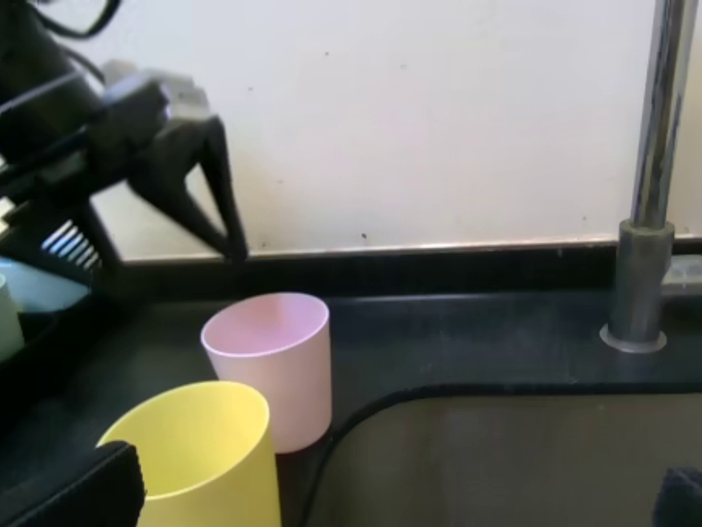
distance camera the pink cup
About 0.32 m.
Are the gripper fingertips closer than 0.6 m to the faucet? Return a boolean.
True
right of the claw: the pink cup? Return a boolean.
False
